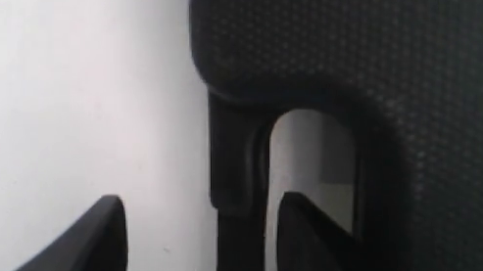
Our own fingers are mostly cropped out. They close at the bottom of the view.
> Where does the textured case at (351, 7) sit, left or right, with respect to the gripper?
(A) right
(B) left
(A) right
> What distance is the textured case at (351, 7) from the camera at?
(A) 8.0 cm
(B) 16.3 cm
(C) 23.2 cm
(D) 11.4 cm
(A) 8.0 cm
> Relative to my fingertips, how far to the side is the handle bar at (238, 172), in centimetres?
right 0.9 cm
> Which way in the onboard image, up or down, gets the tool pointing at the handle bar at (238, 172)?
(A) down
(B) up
(B) up
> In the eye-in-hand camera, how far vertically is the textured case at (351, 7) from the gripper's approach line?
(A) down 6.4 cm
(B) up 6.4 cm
(B) up 6.4 cm
